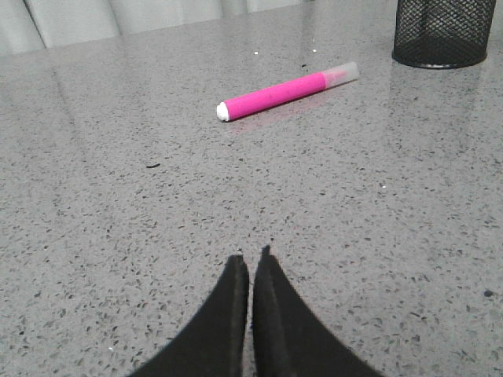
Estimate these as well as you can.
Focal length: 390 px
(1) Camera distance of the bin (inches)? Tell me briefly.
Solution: Looking through the camera, the bin is about 13 inches away.
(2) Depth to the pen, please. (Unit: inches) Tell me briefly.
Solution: From where the picture was taken, the pen is about 13 inches away.
